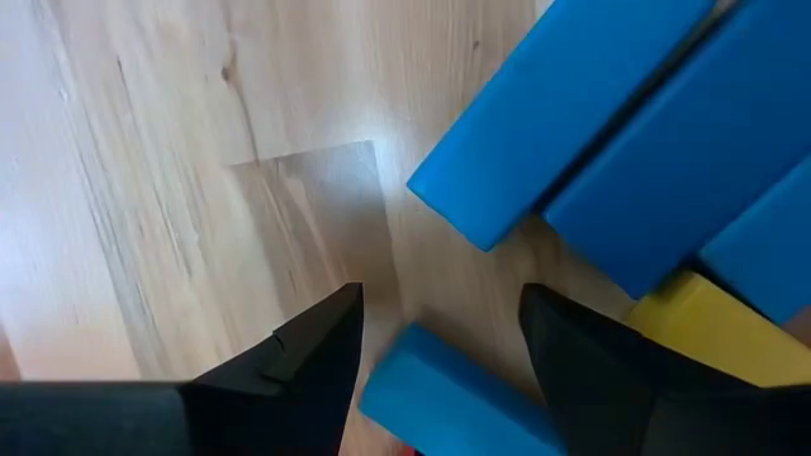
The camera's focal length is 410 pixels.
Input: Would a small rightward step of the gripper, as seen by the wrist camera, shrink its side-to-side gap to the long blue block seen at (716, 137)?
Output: yes
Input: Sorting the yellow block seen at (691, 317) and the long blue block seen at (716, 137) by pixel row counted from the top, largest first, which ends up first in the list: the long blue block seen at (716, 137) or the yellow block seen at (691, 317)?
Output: the yellow block
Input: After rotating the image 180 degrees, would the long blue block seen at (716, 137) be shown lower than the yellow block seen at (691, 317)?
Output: yes
